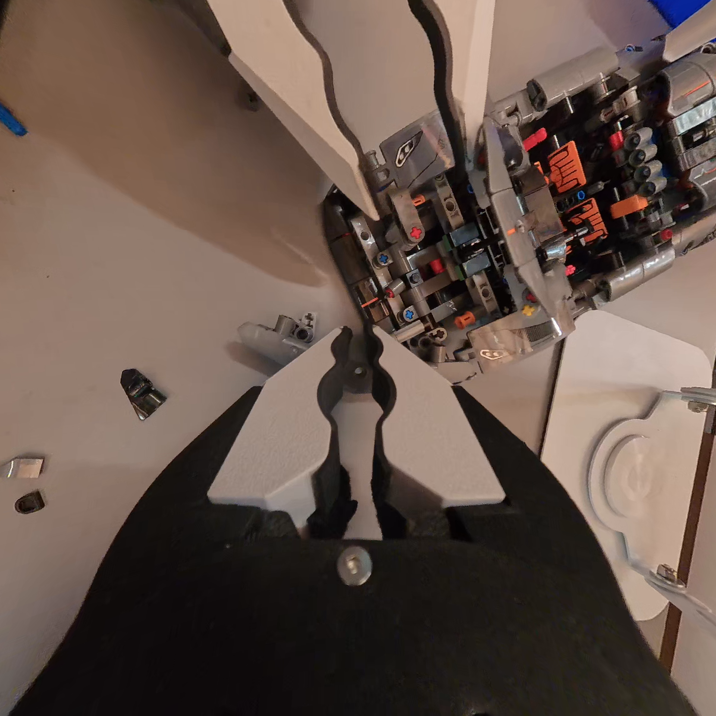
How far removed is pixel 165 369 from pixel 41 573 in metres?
0.101

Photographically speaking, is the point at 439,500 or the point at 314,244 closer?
the point at 439,500

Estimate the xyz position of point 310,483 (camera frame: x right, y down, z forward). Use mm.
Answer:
(-11, 28, 68)

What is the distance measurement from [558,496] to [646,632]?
0.334m

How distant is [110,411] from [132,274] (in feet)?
0.209

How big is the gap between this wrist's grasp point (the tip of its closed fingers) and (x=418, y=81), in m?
0.153

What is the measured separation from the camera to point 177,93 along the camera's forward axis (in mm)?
141

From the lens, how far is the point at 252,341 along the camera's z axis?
0.451 feet

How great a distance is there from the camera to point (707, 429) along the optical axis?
266 millimetres

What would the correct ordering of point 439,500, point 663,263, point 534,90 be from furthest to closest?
point 663,263 → point 534,90 → point 439,500

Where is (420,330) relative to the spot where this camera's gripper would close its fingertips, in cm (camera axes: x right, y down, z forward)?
(3.2, 0.0, 0.5)

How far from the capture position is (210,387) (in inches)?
5.89

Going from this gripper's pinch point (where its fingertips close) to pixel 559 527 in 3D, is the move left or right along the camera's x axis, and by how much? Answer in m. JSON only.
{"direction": "right", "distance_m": 0.039}

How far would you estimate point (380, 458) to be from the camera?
7.2 centimetres

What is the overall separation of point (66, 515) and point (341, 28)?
0.278 metres

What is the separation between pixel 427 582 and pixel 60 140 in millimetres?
206

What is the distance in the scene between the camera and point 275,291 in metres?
0.157

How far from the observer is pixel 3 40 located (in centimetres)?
12.3

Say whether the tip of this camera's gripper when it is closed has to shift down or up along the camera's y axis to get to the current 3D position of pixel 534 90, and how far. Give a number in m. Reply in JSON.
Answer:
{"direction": "up", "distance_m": 0.113}

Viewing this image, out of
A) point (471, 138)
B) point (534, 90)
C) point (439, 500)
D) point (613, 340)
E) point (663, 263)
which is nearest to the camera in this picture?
point (439, 500)

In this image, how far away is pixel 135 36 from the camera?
5.34 inches

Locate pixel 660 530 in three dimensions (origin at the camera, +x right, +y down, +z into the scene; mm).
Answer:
(243, 138, 241)

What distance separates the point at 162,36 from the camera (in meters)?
0.139

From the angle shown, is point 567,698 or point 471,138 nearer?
point 567,698

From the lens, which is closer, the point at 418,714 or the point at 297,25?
the point at 418,714

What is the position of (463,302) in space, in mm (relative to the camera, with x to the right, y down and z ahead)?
(57, -30, 163)

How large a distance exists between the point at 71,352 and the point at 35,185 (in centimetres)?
7.2
